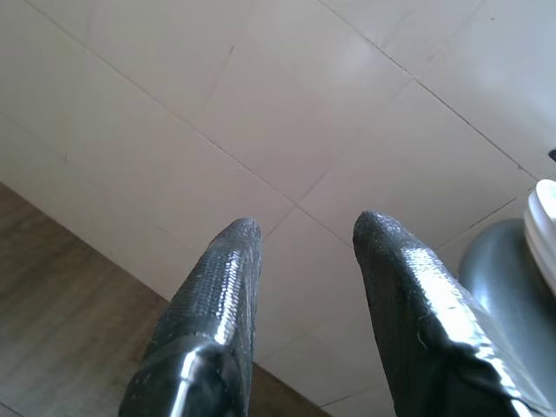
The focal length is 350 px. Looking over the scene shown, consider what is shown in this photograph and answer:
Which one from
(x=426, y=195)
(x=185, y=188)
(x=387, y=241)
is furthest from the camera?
(x=185, y=188)

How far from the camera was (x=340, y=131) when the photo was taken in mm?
444

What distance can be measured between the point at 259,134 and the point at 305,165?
0.077 meters

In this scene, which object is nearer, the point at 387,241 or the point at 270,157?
the point at 387,241

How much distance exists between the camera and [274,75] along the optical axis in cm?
43.5

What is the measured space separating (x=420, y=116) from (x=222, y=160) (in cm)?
27.9

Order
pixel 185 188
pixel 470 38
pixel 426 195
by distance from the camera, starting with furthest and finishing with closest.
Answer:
pixel 185 188, pixel 426 195, pixel 470 38

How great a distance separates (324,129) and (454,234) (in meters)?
0.221

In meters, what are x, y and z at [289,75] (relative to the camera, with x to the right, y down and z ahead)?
(0.014, -0.161, 0.429)

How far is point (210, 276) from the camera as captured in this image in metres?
0.066

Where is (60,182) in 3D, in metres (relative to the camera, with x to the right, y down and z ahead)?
(-0.497, -0.056, 0.796)

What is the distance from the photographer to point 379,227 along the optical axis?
8.7 cm

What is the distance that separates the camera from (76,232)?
846mm

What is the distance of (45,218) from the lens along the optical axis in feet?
2.776

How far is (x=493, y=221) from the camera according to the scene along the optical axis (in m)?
0.436

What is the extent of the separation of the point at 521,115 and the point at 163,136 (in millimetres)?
471

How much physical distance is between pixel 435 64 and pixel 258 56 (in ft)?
0.668

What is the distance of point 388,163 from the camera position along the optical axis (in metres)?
0.444

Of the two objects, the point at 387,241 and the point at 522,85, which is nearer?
the point at 387,241

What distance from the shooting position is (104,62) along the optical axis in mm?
516

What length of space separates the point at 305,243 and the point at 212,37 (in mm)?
320

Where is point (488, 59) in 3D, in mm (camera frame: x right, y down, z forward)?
(214, -150, 354)

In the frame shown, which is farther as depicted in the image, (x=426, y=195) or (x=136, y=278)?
(x=136, y=278)
